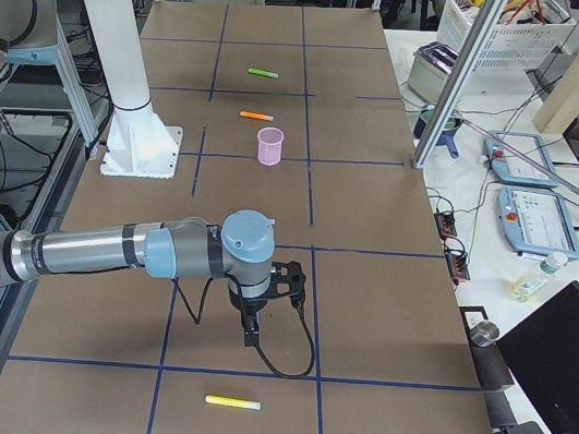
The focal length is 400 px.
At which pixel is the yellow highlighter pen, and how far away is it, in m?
(216, 400), 0.970 m
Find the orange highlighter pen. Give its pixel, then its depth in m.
(244, 113), 1.613 m
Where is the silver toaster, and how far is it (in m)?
(432, 63), 1.769 m
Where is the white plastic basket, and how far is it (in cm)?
(525, 34), 184.4 cm
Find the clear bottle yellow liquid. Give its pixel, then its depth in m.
(523, 288), 1.210 m
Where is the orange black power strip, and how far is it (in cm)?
(457, 261), 129.0 cm
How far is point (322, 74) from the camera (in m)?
1.79
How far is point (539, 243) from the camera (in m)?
1.34
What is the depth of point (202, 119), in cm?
160.7
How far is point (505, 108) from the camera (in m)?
1.82
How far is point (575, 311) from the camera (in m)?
0.77
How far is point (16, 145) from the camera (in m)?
2.60
